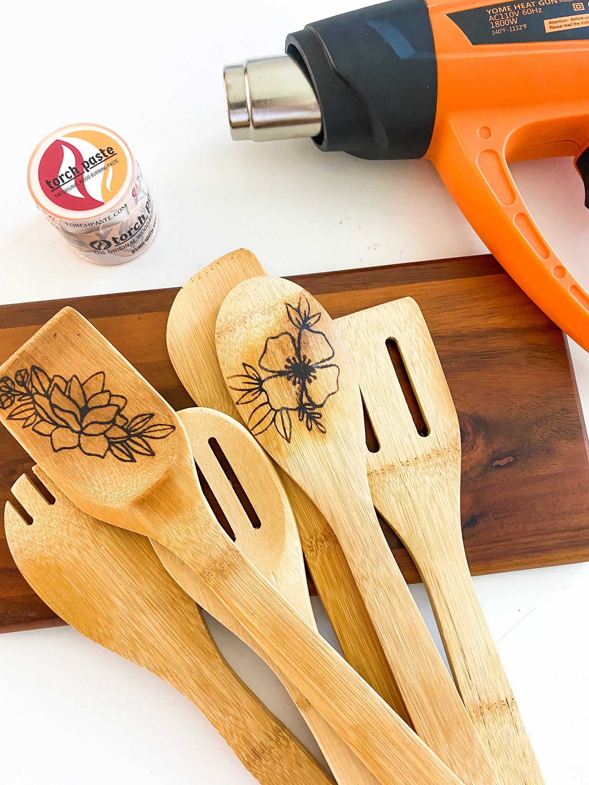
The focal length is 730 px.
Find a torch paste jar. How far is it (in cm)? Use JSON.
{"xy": [93, 192], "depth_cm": 31.7}
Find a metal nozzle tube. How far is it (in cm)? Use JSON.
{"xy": [270, 100], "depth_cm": 35.2}
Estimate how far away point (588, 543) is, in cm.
33.9
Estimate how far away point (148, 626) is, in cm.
32.0
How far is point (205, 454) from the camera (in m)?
0.33
